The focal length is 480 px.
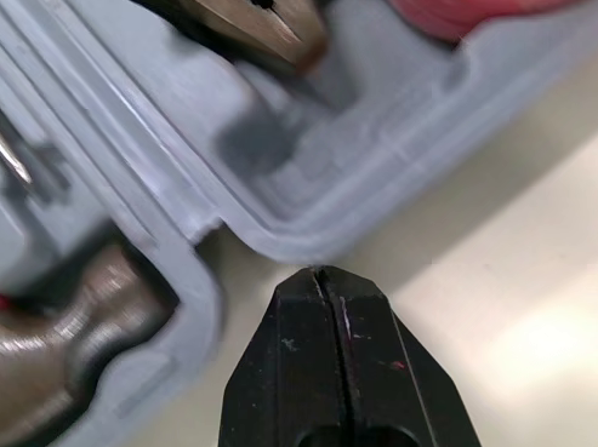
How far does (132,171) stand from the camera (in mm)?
90

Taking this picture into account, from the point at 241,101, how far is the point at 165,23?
23 millimetres

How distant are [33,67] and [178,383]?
70 mm

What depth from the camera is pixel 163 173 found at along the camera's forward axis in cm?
9.0

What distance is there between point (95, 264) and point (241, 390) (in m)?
0.047

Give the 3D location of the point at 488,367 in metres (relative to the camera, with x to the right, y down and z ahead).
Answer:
(0.036, 0.028, 0.092)

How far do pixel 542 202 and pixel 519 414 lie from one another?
1.61 inches

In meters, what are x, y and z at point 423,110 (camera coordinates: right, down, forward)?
(0.022, -0.020, 0.085)

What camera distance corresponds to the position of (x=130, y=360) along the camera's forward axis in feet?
0.282

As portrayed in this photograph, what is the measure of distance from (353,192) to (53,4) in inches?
2.89

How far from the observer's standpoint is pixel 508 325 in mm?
92

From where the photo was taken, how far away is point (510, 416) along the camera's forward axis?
0.091 metres

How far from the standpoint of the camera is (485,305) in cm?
9.2

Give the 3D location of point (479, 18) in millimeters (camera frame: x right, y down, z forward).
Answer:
(32, -36, 86)

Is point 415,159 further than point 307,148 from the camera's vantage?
No

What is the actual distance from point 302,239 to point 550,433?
0.060 metres

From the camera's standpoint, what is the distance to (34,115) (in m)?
0.096

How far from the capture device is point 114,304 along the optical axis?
89mm

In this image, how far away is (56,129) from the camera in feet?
0.308
